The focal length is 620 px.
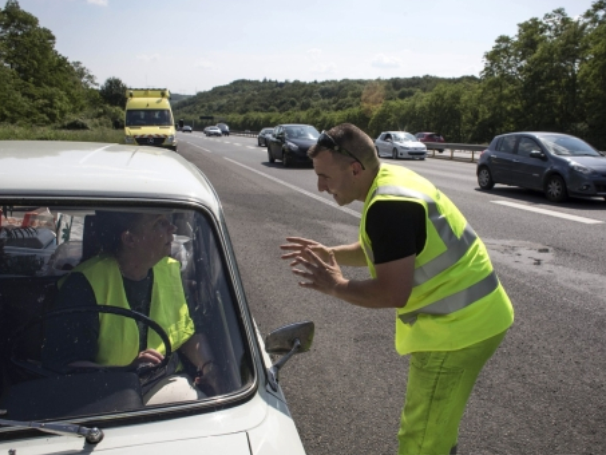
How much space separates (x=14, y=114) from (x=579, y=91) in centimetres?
4675

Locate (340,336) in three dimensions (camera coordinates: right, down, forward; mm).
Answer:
(333, 963, 5504)

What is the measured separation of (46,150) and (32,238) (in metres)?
0.53

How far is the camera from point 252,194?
53.3 feet

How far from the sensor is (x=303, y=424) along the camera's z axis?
3.82 m

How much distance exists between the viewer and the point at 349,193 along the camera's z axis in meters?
2.51

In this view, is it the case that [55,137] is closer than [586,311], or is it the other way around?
[586,311]

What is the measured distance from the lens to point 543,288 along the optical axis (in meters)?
6.98

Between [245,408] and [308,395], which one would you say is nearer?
[245,408]

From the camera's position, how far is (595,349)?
5039 millimetres

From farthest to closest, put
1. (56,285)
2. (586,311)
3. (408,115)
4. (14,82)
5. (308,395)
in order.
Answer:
1. (408,115)
2. (14,82)
3. (586,311)
4. (308,395)
5. (56,285)

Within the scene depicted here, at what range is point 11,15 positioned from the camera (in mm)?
68504

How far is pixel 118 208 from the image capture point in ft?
7.22

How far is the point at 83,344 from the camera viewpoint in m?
2.15

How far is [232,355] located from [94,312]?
1.69 feet

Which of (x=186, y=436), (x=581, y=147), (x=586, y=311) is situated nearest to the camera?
(x=186, y=436)

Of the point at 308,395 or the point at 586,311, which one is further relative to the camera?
the point at 586,311

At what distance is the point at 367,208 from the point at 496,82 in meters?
63.4

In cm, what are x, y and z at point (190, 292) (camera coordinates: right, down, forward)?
(-41, 24, 231)

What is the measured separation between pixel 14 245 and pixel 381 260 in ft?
4.51

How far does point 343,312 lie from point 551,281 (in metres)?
2.76

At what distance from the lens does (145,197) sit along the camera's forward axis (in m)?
2.19

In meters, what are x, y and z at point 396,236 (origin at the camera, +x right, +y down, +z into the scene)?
(0.34, 0.03, 2.22)
